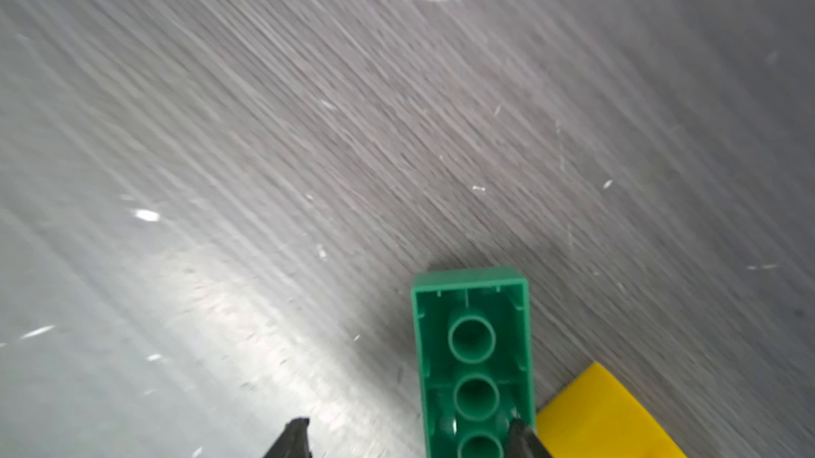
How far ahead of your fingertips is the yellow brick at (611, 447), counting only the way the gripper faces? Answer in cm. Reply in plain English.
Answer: In the pointing direction, the distance still to close between the jaws and the yellow brick at (611, 447) is 0.8 cm.
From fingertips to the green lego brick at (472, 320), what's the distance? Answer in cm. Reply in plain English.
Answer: The green lego brick at (472, 320) lies roughly 3.3 cm from the fingertips.
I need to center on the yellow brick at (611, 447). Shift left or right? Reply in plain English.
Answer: Measured against the claw, the yellow brick at (611, 447) lies right.
